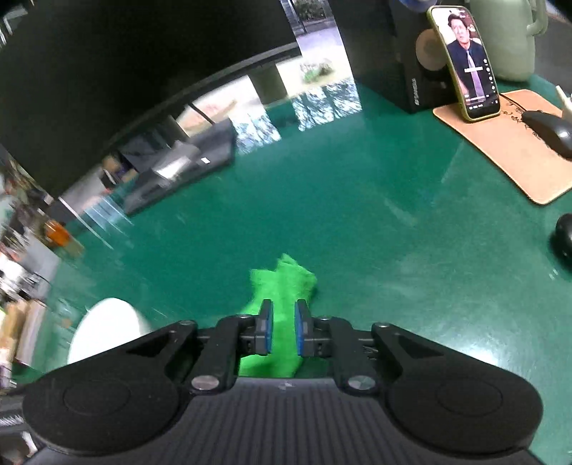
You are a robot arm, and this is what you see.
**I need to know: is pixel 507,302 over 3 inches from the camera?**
yes

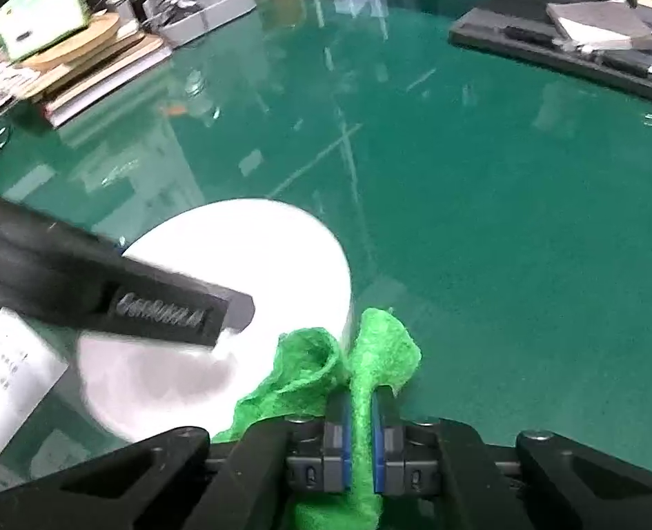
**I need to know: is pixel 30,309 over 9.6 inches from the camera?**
no

